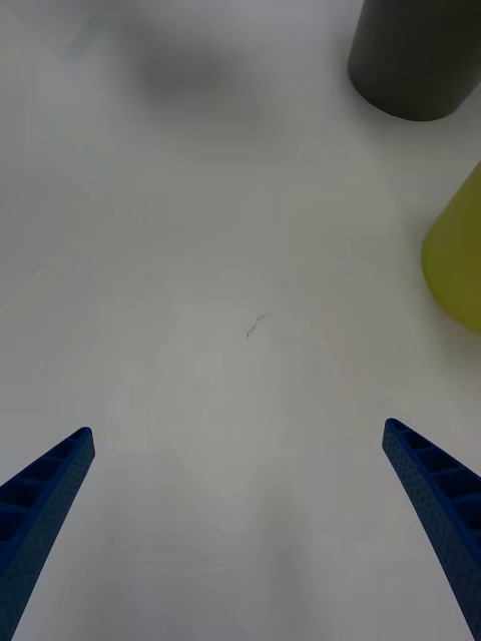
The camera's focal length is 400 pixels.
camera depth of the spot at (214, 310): 0.360 m.
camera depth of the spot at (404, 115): 0.489 m.
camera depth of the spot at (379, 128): 0.482 m.
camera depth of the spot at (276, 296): 0.373 m.
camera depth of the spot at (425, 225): 0.430 m.
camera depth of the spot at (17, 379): 0.315 m.
